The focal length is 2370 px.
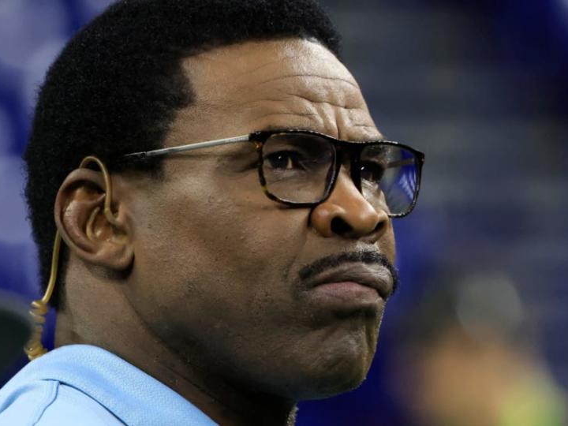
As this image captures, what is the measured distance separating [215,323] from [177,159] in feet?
1.04

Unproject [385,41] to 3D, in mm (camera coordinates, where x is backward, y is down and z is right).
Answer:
(-14519, -1050, 620)

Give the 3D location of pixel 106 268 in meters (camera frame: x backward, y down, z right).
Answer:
(-4.22, 0.10, -0.32)

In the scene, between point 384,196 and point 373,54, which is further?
point 373,54

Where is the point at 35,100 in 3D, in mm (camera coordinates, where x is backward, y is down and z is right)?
(-4806, -228, -503)

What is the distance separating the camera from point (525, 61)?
1445cm

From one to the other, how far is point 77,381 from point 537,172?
10.3 meters

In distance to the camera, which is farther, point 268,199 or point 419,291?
point 419,291

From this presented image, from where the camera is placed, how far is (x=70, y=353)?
395 cm

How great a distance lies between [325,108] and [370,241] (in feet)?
0.96

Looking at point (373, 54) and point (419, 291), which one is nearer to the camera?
point (419, 291)

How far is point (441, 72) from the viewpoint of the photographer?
571 inches

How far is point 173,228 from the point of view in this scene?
408 cm

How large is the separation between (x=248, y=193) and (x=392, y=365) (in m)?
5.80

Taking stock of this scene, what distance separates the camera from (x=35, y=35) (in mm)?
12271

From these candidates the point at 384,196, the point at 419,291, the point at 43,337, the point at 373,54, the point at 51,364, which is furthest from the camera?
the point at 373,54

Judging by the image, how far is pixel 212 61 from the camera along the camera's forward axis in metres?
4.25

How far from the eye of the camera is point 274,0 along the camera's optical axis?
457 cm

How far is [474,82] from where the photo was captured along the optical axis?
570 inches

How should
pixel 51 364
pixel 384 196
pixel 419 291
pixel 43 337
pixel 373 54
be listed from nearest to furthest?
pixel 51 364 → pixel 384 196 → pixel 43 337 → pixel 419 291 → pixel 373 54

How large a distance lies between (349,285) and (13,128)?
7532 mm

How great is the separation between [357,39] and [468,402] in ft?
17.2

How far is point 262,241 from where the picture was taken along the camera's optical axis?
13.1 feet
